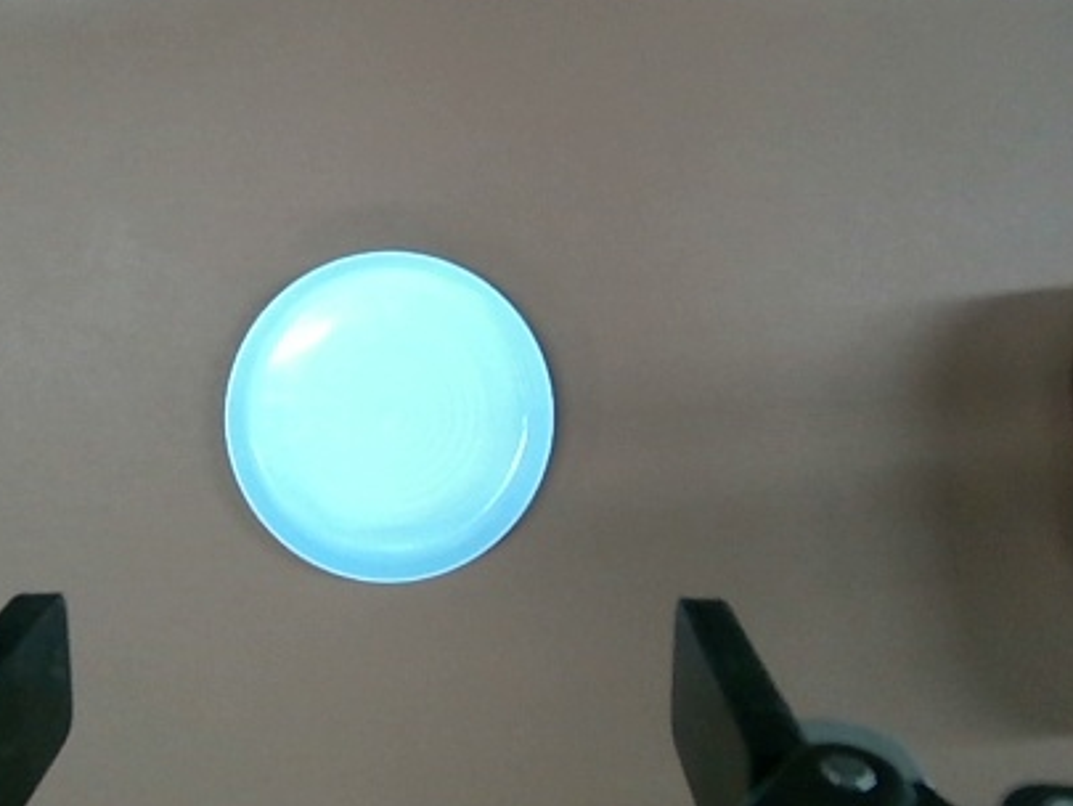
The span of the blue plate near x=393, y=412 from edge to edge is 19 centimetres.
